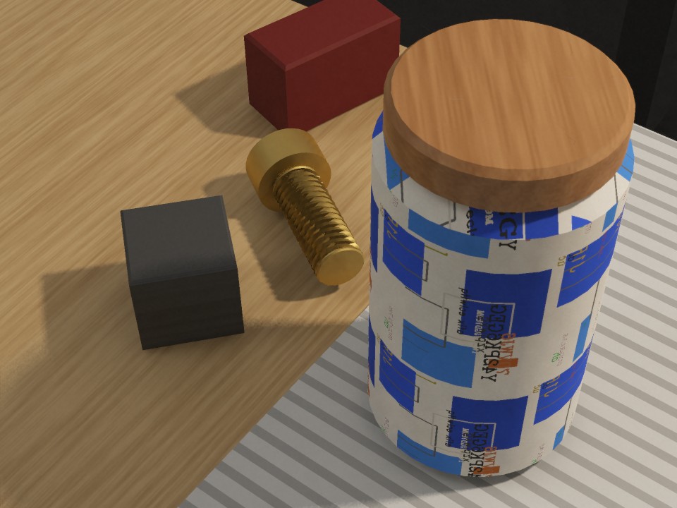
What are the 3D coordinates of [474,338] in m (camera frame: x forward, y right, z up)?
(0.327, 0.038, -0.024)

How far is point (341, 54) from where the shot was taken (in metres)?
0.49

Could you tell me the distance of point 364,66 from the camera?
1.651ft

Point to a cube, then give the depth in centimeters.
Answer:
[182,271], 40.0 centimeters

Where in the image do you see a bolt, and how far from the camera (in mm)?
[305, 202], 443 mm

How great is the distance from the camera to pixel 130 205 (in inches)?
18.77

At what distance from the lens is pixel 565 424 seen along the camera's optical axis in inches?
14.98

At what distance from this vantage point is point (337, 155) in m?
0.50

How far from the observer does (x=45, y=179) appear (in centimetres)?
48.8

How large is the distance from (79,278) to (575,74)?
0.22 metres

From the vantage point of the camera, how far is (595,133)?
29.4 cm

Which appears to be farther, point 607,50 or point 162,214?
point 607,50

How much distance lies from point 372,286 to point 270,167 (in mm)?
115

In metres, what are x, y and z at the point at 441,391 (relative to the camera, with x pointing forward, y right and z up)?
(0.349, 0.031, -0.042)

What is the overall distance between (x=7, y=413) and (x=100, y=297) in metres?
0.06

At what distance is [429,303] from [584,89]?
0.07m

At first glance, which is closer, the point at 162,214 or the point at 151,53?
the point at 162,214

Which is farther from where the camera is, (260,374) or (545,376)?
(260,374)

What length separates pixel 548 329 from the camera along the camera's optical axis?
32.7 cm
